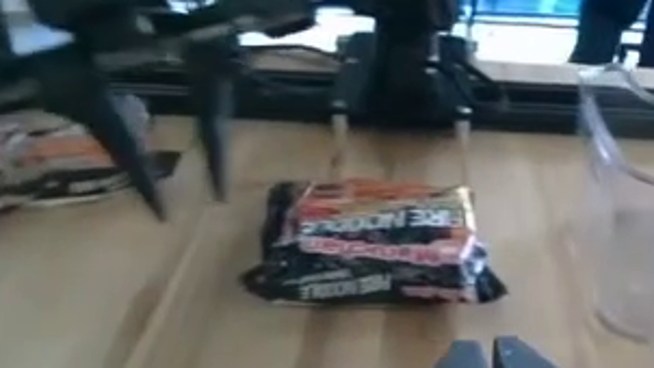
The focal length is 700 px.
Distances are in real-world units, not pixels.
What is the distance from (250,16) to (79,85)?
8.2 cm

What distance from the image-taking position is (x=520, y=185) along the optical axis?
539mm

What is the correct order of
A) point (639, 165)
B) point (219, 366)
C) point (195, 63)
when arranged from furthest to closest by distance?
1. point (639, 165)
2. point (219, 366)
3. point (195, 63)

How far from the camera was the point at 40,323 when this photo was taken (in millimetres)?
410

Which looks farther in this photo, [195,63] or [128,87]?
[128,87]

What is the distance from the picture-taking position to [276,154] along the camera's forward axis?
0.587m

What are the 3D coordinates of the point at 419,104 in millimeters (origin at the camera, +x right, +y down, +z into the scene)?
(82, -68, 617)

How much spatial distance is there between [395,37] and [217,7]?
0.966 ft

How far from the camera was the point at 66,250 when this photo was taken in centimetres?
47.4

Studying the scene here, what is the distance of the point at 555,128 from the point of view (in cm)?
62.0

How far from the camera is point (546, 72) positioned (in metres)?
0.695

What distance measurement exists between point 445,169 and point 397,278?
184 mm

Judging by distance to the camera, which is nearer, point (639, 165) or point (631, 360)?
point (631, 360)

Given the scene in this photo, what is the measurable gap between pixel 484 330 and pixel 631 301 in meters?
0.099

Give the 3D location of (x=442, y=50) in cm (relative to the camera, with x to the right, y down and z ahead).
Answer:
(10.6, -11.8, 63.3)

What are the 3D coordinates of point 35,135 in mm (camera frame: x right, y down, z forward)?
(-201, -32, 530)

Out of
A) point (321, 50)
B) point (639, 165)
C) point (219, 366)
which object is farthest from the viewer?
point (321, 50)

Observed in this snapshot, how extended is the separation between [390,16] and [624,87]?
0.822 ft

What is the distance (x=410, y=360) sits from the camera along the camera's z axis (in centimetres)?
37.3

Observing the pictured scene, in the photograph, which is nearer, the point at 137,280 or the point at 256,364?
the point at 256,364

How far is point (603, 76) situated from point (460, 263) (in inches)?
15.20

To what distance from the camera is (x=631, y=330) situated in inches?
15.22

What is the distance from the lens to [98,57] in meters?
0.331
